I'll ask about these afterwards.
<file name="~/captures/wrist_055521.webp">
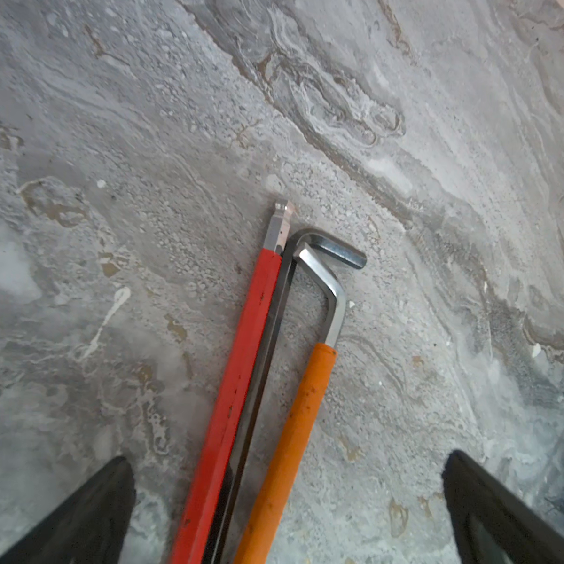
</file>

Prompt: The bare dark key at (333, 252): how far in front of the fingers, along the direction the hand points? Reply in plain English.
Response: Counting only the direction the gripper points, the bare dark key at (333, 252) is ahead of the jaw tips by 3.6 in.

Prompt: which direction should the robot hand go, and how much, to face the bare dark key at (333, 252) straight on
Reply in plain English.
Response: To line the gripper up with the bare dark key at (333, 252), it should move 1.0 in right and 1.2 in up.

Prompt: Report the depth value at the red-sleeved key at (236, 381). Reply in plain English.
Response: The red-sleeved key at (236, 381) has a depth from the camera of 5.1 in.

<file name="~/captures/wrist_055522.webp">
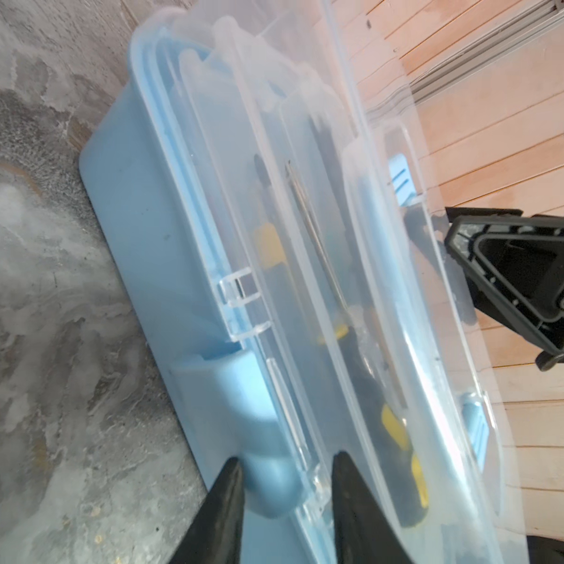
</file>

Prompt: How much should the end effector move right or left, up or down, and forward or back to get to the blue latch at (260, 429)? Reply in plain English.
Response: Along the gripper's own axes, the blue latch at (260, 429) is offset from the fingertips by 0.3 in left, 0.1 in up and 0.5 in forward.

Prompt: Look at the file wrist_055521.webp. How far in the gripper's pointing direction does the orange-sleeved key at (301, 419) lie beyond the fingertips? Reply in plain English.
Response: The forward offset of the orange-sleeved key at (301, 419) from the gripper's fingertips along the gripper's axis is 1.5 in.

